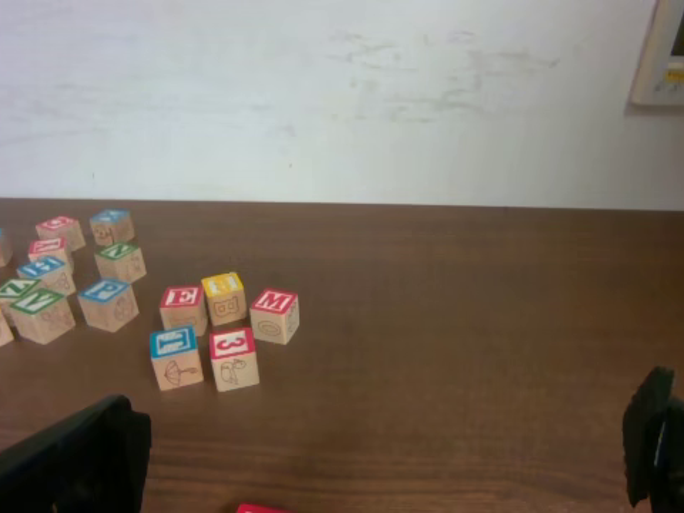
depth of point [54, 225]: 497 millimetres
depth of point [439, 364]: 354 millimetres
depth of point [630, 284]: 454 millimetres
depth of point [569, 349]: 367 millimetres
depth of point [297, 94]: 562 millimetres
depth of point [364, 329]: 391 millimetres
